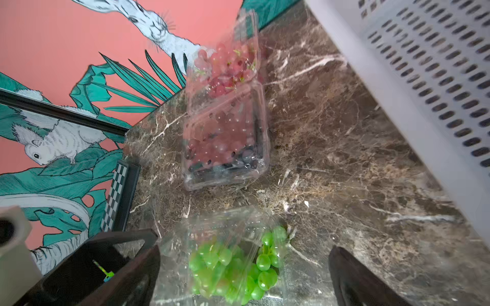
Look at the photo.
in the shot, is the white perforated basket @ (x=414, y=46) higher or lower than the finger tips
Higher
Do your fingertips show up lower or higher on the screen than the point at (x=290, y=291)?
Higher
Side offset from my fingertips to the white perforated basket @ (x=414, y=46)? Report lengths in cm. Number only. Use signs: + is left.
-18.7
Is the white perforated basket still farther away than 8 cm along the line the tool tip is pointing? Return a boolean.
True
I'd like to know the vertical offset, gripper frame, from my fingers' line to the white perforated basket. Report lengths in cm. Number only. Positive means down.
-10.6
